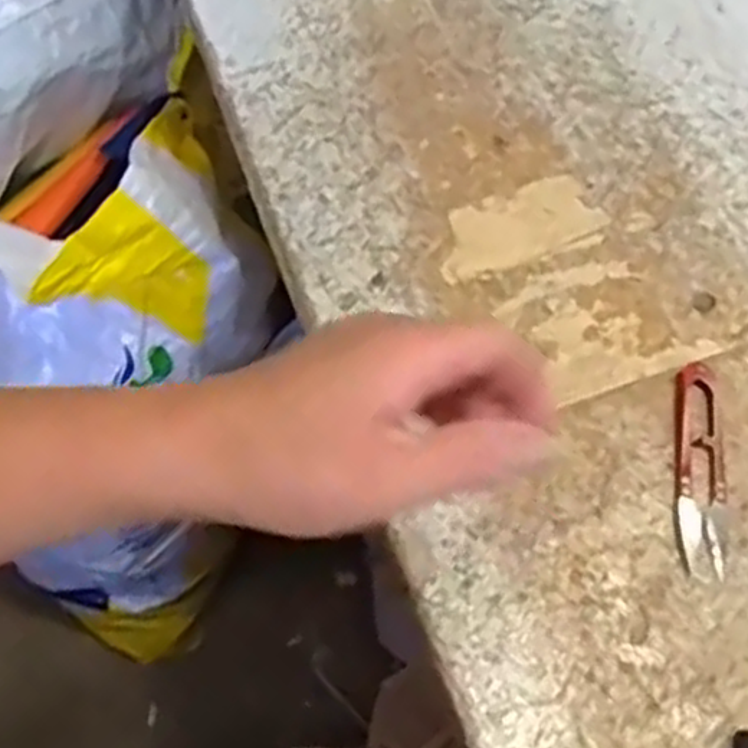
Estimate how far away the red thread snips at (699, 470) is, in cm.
52.3
